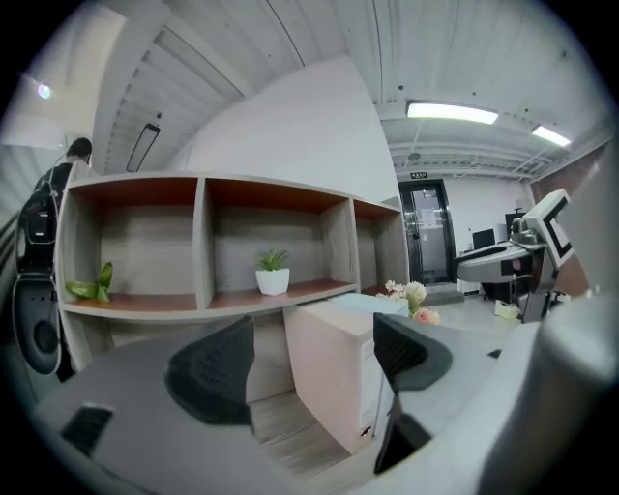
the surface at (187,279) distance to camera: 260 mm.
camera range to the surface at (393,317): 73 mm.
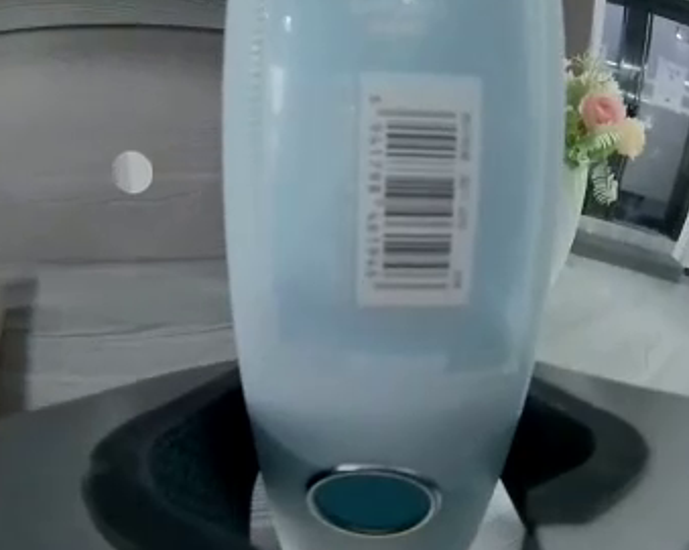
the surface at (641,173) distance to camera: 2064 mm.
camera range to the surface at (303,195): 55 mm.
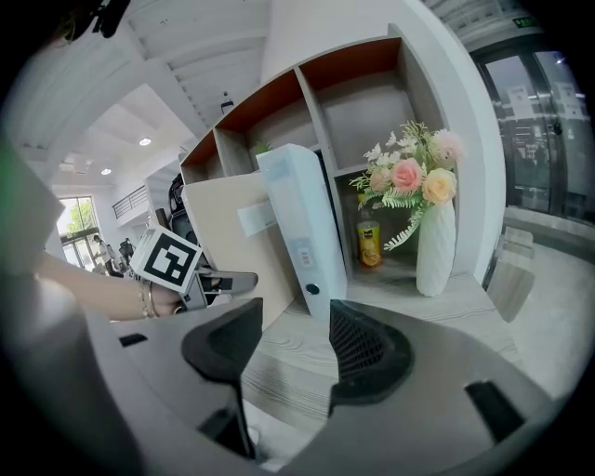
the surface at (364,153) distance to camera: 328 mm.
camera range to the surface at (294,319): 281 mm.
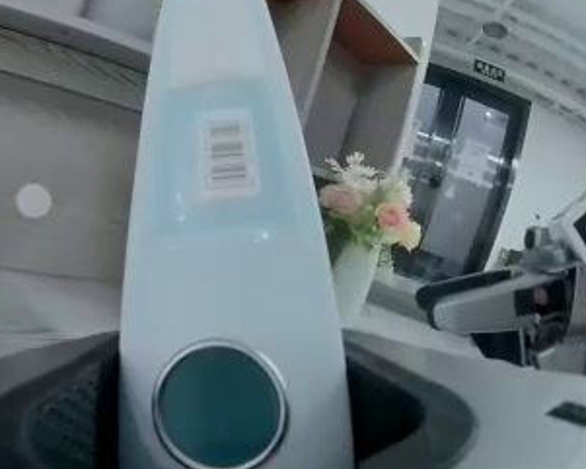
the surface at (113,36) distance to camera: 199 mm.
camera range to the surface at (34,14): 145 mm.
